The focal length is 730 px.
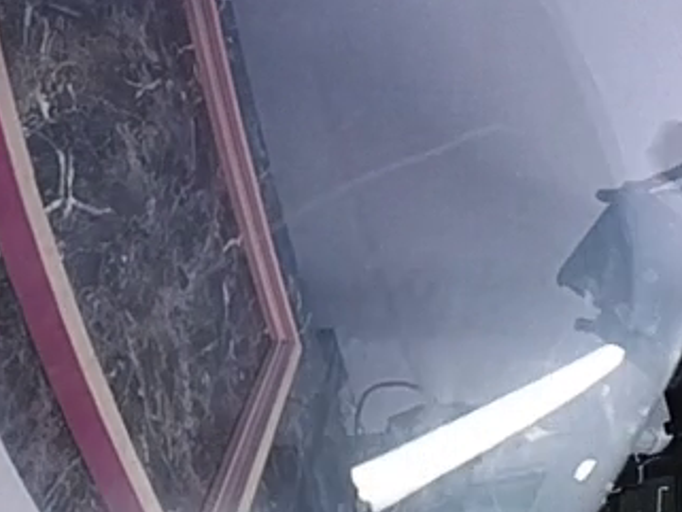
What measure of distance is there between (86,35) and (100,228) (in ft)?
0.354

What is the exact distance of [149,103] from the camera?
456 millimetres

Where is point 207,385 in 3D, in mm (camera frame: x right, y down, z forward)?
(-89, 85, 472)

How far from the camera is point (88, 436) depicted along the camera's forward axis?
12.13 inches

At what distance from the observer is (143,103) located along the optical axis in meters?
0.443

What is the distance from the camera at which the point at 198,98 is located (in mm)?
551

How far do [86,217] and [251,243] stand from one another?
0.274 meters

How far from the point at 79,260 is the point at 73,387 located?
68mm

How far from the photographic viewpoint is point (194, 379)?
457 millimetres

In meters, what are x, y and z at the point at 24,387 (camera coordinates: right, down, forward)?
(-0.131, 0.054, 0.280)

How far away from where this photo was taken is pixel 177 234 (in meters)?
0.470

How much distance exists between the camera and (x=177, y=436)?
41.3 cm

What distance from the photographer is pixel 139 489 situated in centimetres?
31.9

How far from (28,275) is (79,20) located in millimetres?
161

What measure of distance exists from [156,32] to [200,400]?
0.248 metres

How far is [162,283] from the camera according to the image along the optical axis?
1.425ft

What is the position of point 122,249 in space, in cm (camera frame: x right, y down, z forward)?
(-12.0, -0.3, 39.0)
